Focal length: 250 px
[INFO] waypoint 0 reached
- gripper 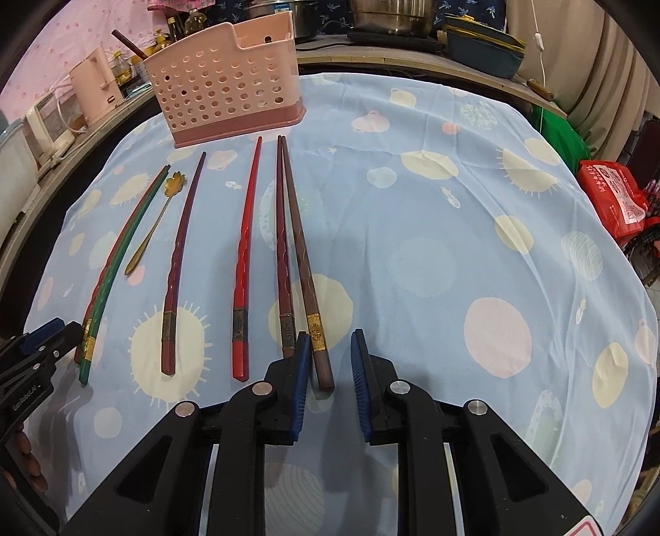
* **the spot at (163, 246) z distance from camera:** 6.7 in
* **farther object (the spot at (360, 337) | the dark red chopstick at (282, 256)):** The dark red chopstick at (282, 256)
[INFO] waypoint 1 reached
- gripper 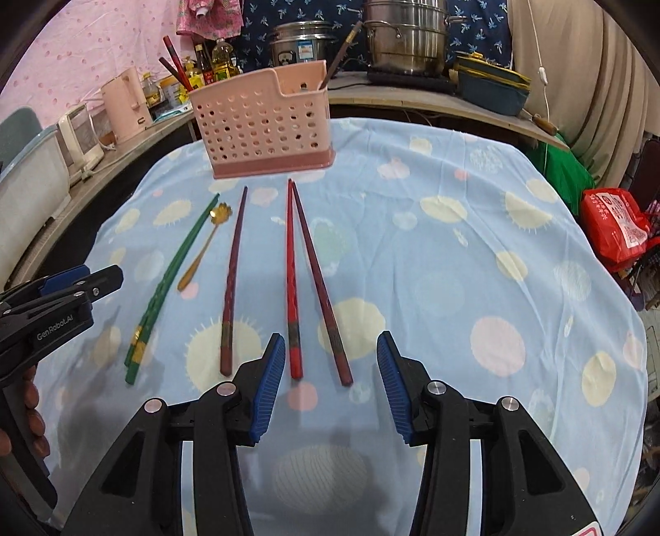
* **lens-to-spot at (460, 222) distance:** 8.8 in
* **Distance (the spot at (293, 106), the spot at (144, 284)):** 10.3 in
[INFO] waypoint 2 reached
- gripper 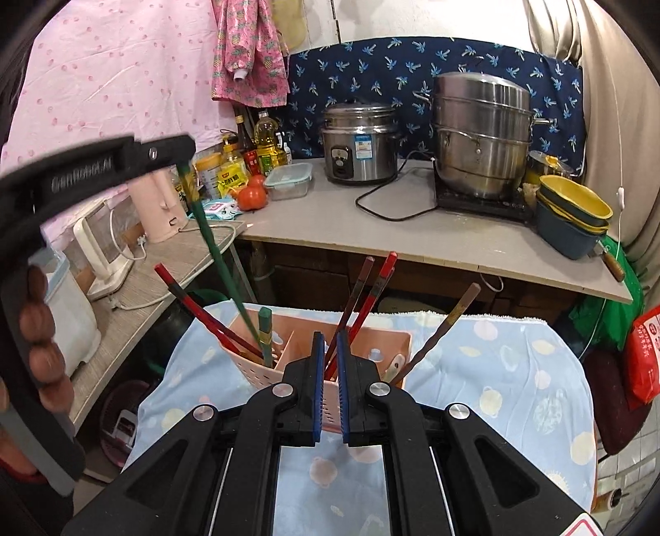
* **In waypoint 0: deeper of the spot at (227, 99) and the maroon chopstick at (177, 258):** The spot at (227, 99)
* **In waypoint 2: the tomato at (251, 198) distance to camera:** 27.8 in
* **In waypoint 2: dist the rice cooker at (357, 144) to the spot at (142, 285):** 26.8 in
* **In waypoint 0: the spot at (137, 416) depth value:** 4.1 in
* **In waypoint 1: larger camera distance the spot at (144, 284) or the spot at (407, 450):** The spot at (144, 284)
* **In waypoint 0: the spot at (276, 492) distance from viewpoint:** 3.4 in
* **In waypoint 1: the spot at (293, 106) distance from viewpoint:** 10.0 in
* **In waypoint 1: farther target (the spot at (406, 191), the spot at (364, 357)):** The spot at (406, 191)
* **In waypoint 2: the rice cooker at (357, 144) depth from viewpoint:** 26.2 in
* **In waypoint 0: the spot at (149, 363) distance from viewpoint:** 4.8 in
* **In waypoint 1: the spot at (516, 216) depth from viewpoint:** 8.5 in
